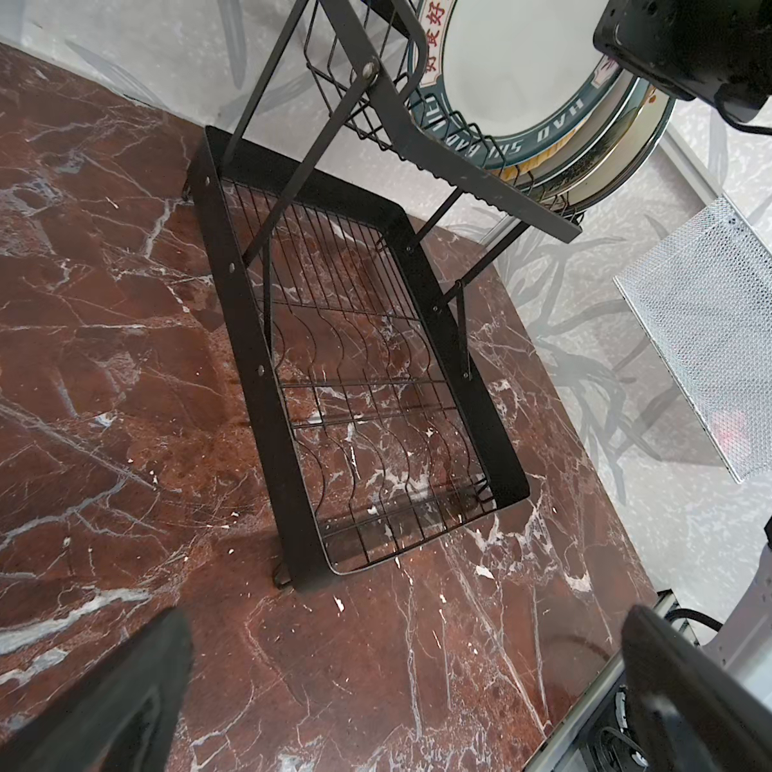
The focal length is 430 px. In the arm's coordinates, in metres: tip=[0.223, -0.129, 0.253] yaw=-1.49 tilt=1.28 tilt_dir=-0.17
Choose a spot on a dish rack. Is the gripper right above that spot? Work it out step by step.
Dish rack: pixel (390, 459)
Spot straight below the gripper: (125, 724)
Error right in the picture ≈ 0.174 m
Error up in the picture ≈ 0.225 m
Picture right, in the arm's axes = (cos(yaw), sin(yaw)) = (cos(-1.49), sin(-1.49)) = (0.081, -0.997)
Picture up, in the arm's axes = (-sin(yaw), cos(yaw)) = (0.997, 0.081)
Move = error right × picture right + error up × picture up = 0.174 × (0.081, -0.997) + 0.225 × (0.997, 0.081) = (0.238, -0.155) m
New position = tip + move = (0.223, -0.129) + (0.238, -0.155) = (0.461, -0.284) m
Length of the move = √(0.238² + (-0.155)²) = 0.284 m
Lined up (within 0.02 m)? 0.284 ≥ 0.02, so no
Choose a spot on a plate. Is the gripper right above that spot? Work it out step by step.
Plate: pixel (638, 143)
Spot straight below the gripper: (125, 724)
Error right in the picture ≈ 0.177 m
Error up in the picture ≈ 0.351 m
Picture right, in the arm's axes = (cos(yaw), sin(yaw)) = (cos(-1.49), sin(-1.49)) = (0.081, -0.997)
Picture up, in the arm's axes = (-sin(yaw), cos(yaw)) = (0.997, 0.081)
Move = error right × picture right + error up × picture up = 0.177 × (0.081, -0.997) + 0.351 × (0.997, 0.081) = (0.364, -0.148) m
New position = tip + move = (0.223, -0.129) + (0.364, -0.148) = (0.587, -0.277) m
Length of the move = √(0.364² + (-0.148)²) = 0.393 m
Lined up (within 0.02 m)? 0.393 ≥ 0.02, so no
